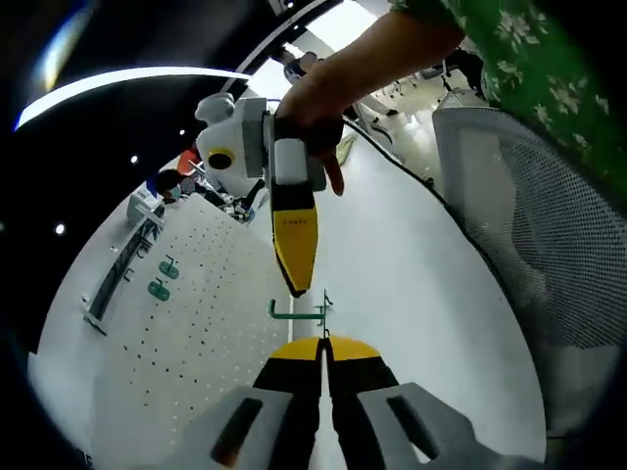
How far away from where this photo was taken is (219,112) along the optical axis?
0.473 feet

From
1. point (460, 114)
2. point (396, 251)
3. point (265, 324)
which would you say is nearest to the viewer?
point (460, 114)

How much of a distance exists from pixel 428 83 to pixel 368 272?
12.162 ft

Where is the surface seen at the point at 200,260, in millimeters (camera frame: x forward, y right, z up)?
(391, -258, -45)

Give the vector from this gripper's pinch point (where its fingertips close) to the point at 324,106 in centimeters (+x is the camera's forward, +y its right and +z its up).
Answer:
(4.2, 0.7, 17.7)

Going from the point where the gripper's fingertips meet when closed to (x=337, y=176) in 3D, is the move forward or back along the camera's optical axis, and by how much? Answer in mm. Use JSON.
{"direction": "forward", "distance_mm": 104}

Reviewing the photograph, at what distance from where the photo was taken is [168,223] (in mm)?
368

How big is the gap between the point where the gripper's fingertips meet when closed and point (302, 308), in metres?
0.388

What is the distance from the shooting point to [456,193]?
297mm

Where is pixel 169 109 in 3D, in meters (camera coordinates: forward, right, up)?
(2.434, -2.738, 2.383)

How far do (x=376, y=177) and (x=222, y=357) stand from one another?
58.3 cm

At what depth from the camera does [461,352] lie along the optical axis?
191 millimetres

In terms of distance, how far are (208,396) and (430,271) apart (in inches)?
16.77

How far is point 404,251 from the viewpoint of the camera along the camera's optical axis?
0.361 meters

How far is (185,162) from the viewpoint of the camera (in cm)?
368.0

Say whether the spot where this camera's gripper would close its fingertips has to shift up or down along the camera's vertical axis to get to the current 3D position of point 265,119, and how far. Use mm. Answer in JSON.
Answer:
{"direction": "up", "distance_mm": 148}

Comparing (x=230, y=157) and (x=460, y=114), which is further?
(x=460, y=114)

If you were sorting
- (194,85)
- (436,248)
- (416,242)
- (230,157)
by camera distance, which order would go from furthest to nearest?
1. (194,85)
2. (416,242)
3. (436,248)
4. (230,157)

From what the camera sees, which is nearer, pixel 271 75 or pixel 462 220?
pixel 462 220

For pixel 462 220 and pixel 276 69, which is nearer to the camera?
pixel 462 220

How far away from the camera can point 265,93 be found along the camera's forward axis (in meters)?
4.098

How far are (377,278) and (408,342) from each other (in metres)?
0.141

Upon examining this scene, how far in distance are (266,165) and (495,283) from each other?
0.318m

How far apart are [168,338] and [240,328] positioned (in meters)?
0.156

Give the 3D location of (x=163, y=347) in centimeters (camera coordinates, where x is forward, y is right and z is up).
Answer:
(23.0, -25.7, -17.5)

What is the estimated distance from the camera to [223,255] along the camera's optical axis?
1.482ft

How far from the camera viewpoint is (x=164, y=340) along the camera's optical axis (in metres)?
0.239
